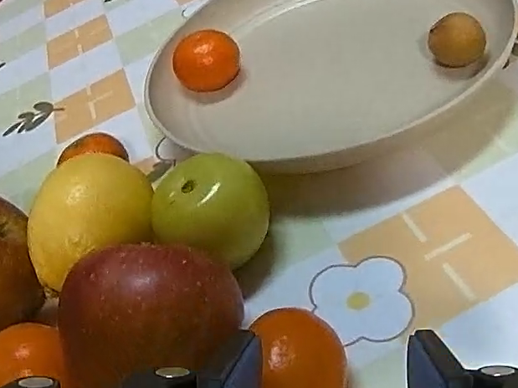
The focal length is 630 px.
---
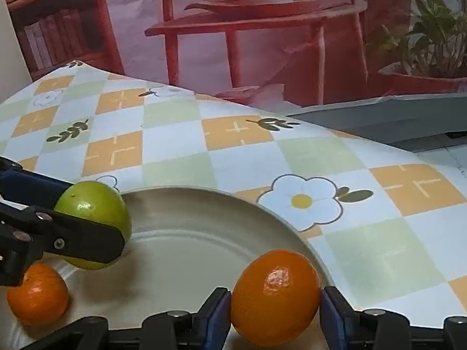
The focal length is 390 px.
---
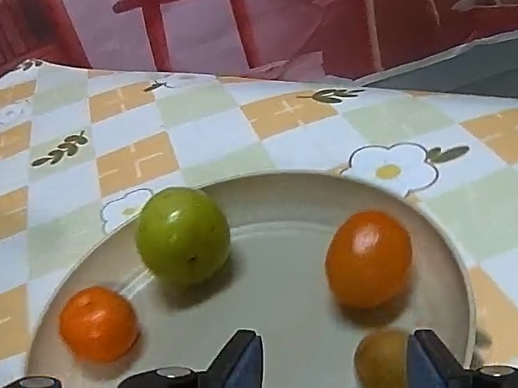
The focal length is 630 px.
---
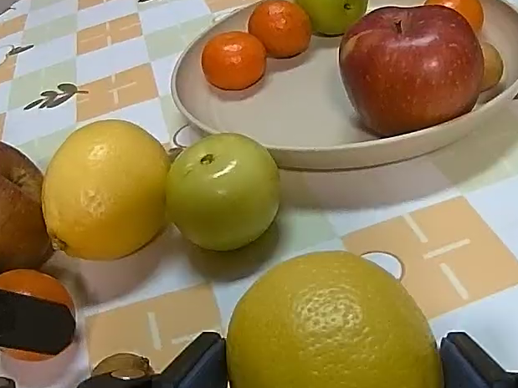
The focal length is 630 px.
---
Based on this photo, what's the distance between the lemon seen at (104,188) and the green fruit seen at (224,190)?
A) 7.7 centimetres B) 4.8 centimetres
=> B) 4.8 centimetres
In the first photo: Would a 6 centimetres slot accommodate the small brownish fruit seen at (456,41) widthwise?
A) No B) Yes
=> B) Yes
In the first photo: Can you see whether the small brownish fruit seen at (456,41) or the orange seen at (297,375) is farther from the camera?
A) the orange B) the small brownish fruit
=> B) the small brownish fruit
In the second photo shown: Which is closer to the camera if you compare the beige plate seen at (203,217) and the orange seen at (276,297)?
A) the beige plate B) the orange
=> B) the orange
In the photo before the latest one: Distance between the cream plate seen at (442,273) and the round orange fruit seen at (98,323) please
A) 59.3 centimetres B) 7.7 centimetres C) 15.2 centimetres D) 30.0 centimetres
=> C) 15.2 centimetres
